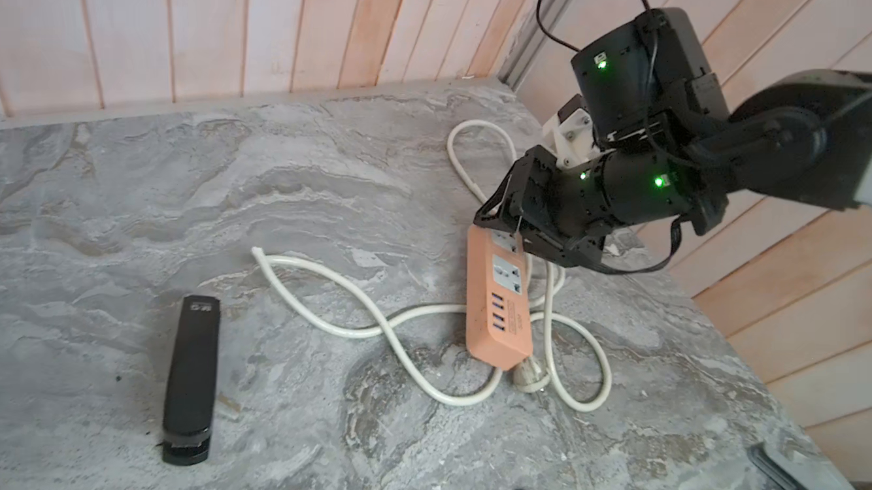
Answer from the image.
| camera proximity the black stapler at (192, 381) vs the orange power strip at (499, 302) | black stapler |
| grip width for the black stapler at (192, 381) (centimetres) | 3 |
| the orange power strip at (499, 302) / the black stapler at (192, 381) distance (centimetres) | 25 |
